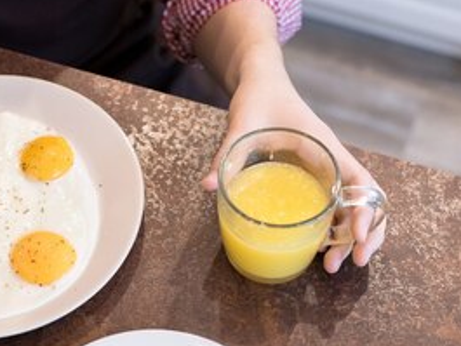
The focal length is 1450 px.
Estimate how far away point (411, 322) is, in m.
1.071
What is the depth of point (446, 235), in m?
1.106
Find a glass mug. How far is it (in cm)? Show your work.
Position in the image: (284, 204)
Endpoints: (221, 239), (338, 173)
Apparent span = sqrt((338 - 221)^2 + (239 - 173)^2) = 134 px
Actual span: about 10.0 cm
Distance = focal length * actual span / apparent span = 1450 * 10.0 / 134 = 108.2 cm
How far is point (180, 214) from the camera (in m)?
1.134
